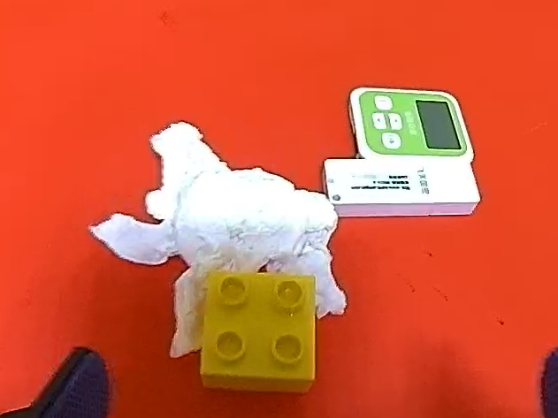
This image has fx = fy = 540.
Comparing the green timer and the yellow toy brick, the smaller distance from the camera belongs to the yellow toy brick.
The length of the small white box is about six centimetres.
The green timer at (408, 124) lies at a distance from the crumpled white tissue at (232, 217) of about nine centimetres.
